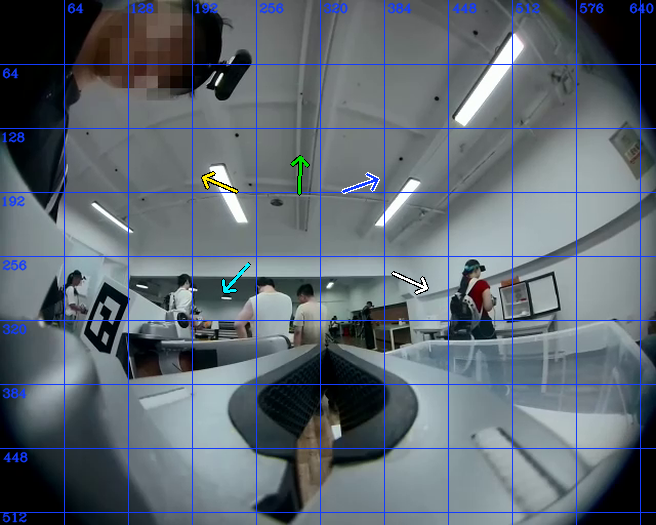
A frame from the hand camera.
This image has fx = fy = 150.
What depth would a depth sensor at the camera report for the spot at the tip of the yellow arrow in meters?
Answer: 2.07
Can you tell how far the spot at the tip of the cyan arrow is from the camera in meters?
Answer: 4.54
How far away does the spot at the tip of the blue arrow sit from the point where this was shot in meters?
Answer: 2.44
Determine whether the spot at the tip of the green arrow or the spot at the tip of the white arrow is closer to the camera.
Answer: spot at the tip of the green arrow
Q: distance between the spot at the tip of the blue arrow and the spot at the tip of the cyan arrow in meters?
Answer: 5.32
